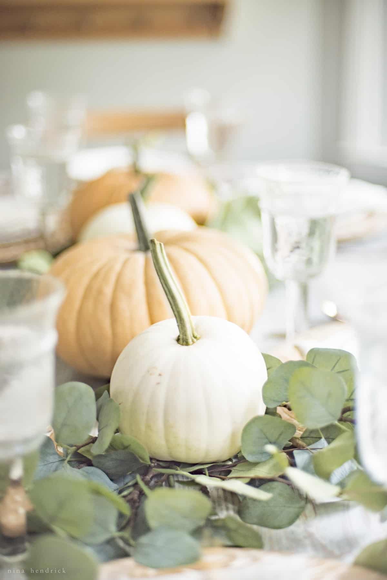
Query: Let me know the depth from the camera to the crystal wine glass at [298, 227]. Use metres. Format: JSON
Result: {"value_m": 0.799}
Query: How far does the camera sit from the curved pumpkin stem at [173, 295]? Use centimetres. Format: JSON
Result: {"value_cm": 64.0}
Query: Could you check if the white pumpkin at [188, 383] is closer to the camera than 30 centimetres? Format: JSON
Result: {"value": false}
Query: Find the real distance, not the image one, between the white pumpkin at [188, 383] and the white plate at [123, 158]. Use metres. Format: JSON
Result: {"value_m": 1.126}
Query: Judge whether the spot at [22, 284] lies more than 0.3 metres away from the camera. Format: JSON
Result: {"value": true}
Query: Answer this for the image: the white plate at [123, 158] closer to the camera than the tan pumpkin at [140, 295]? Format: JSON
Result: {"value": false}
